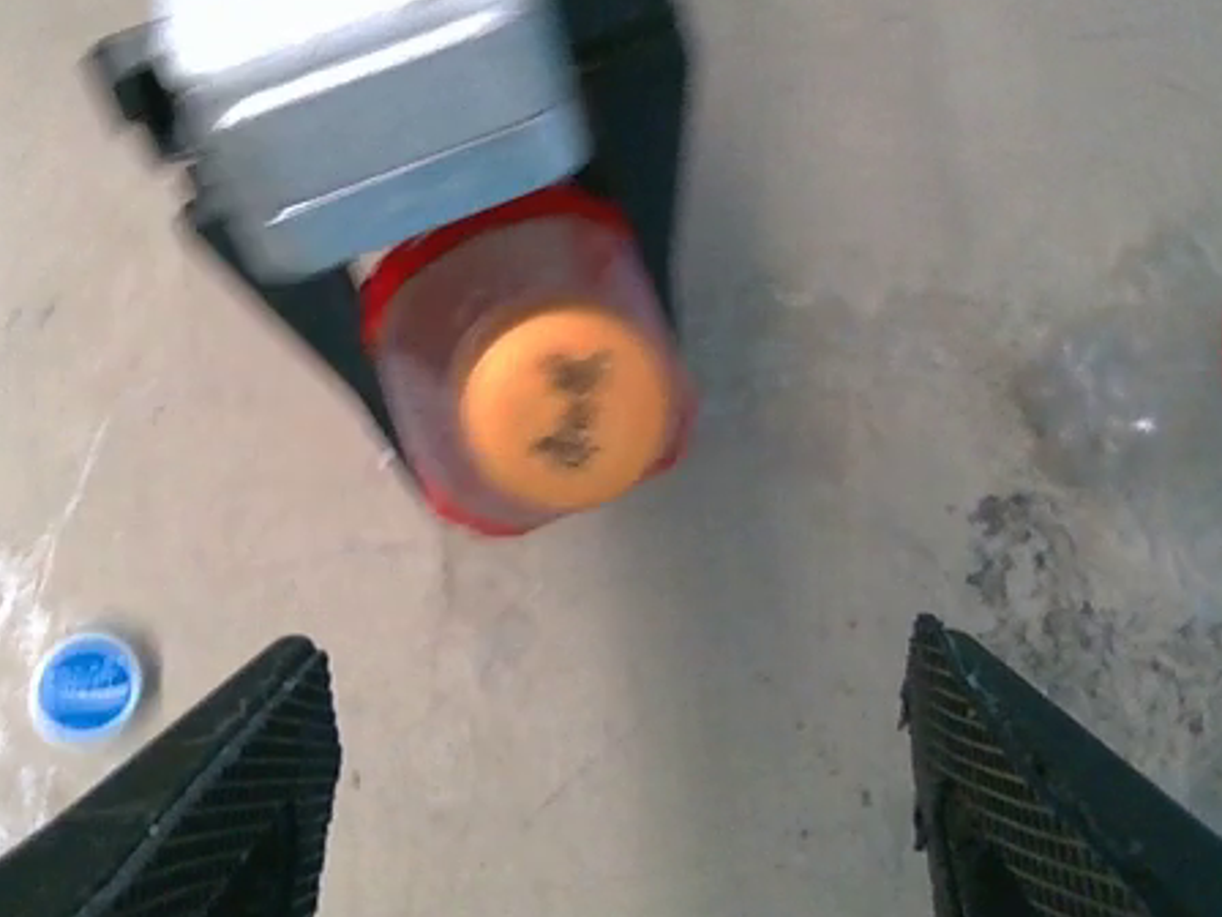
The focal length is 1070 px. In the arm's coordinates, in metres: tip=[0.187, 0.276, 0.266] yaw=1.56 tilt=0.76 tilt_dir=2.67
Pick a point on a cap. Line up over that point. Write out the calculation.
Cap: at (565, 388)
Where the gripper would land: (294, 569)
Gap right in the picture ≈ 0.011 m
Gap up in the picture ≈ 0.032 m
Picture right, in the arm's axes = (cos(yaw), sin(yaw)) = (cos(1.56), sin(1.56)) = (0.011, 1.000)
Picture up, in the arm's axes = (-sin(yaw), cos(yaw)) = (-1.000, 0.011)
Move = gap right × picture right + gap up × picture up = 0.011 × (0.011, 1.000) + 0.032 × (-1.000, 0.011) = (-0.032, 0.011) m
New position = tip + move = (0.187, 0.276) + (-0.032, 0.011) = (0.155, 0.287) m
Length of the move = √((-0.032)² + 0.011²) = 0.034 m
Lined up before the move (within 0.02 m)? 0.034 ≥ 0.02, so no
